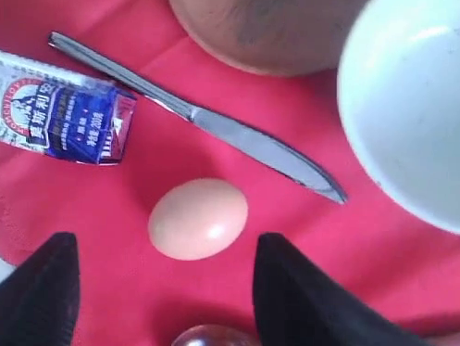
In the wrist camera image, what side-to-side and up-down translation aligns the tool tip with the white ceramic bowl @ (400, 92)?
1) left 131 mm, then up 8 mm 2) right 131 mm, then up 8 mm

2

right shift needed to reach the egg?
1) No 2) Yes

2

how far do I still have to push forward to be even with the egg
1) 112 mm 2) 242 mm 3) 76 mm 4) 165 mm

1

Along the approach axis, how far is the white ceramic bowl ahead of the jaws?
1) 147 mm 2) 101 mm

1

